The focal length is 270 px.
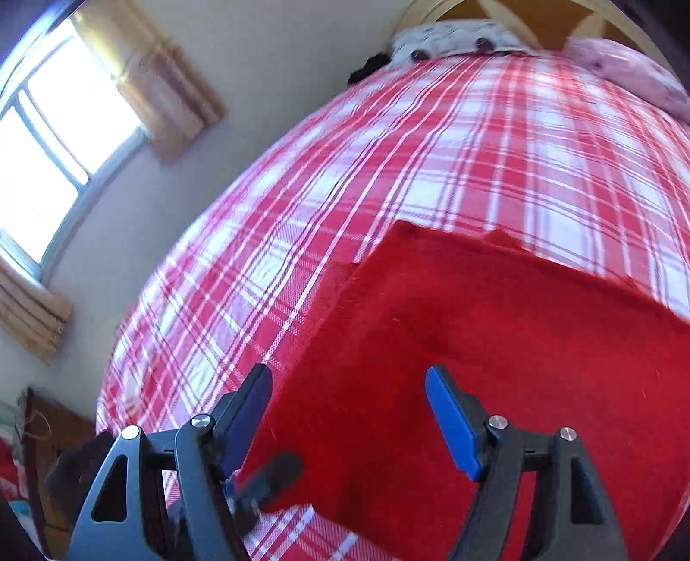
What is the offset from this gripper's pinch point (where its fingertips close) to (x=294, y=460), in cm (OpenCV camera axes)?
(-3.2, 5.7, 0.1)

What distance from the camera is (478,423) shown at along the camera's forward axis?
0.076 meters

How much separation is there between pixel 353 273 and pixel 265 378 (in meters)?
0.165

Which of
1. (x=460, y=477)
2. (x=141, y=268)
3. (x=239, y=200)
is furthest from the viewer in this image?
(x=141, y=268)

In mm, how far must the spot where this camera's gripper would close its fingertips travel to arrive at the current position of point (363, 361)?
76

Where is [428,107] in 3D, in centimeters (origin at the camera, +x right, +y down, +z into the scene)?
(16.5, -39.5, 42.9)

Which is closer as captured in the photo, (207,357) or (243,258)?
(207,357)

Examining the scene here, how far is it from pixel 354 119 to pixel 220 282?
0.458m

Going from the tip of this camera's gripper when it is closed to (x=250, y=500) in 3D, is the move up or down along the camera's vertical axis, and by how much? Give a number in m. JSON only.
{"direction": "down", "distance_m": 0.075}

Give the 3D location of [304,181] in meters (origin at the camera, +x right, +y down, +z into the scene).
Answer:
(-0.073, -0.195, 0.413)

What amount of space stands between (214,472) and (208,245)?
1.529 feet

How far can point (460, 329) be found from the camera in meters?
0.191

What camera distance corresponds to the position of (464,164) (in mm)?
290

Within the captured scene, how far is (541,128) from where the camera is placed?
0.280 m

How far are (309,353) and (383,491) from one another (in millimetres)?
126

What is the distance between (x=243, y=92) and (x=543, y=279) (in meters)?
1.575

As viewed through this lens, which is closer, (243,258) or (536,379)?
(536,379)

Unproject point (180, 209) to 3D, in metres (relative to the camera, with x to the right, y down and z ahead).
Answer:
(-0.853, -0.450, 1.111)

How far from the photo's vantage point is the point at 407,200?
0.292m

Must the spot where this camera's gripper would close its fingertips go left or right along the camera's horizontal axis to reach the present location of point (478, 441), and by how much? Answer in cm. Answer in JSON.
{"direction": "right", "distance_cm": 4.0}

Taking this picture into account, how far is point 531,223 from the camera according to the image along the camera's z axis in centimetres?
21.4

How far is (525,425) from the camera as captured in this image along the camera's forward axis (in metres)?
0.138

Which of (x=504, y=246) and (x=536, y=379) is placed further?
(x=504, y=246)

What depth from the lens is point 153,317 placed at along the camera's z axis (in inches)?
15.83

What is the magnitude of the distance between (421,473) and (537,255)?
0.206 metres

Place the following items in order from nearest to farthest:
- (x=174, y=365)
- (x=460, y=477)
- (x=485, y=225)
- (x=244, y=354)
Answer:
1. (x=460, y=477)
2. (x=485, y=225)
3. (x=244, y=354)
4. (x=174, y=365)

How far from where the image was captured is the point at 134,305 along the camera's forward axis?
0.486 metres
